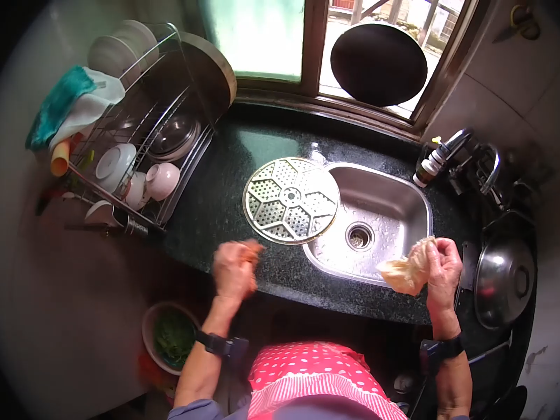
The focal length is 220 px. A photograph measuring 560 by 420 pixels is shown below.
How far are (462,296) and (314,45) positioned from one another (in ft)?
2.791

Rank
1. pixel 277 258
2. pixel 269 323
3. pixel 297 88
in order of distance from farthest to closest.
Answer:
pixel 269 323, pixel 297 88, pixel 277 258

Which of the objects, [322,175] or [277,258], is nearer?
[277,258]

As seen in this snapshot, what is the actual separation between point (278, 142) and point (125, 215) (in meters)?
0.510

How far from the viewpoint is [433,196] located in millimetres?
594

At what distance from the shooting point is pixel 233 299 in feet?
1.219

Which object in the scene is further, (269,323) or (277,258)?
(269,323)

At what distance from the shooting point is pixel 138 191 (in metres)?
0.535

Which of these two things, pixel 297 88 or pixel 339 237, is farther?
pixel 339 237

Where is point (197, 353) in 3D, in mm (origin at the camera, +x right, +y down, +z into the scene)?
(-150, 248, 298)

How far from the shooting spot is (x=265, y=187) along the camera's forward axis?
2.046ft

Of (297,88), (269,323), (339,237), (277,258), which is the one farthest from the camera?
(269,323)

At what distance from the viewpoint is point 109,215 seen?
0.346 m

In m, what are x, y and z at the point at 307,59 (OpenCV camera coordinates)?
(0.069, -0.430, 0.499)

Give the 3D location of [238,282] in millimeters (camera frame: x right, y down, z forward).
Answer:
(-80, 139, 392)

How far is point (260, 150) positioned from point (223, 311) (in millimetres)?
500

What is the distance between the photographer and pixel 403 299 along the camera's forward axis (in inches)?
18.96

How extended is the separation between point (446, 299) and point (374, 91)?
64.8 cm

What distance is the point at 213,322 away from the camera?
1.123 feet

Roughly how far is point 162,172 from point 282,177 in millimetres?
350

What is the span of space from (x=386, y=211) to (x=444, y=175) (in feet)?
0.920

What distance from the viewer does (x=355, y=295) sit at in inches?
19.49

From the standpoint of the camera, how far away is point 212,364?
0.298 metres
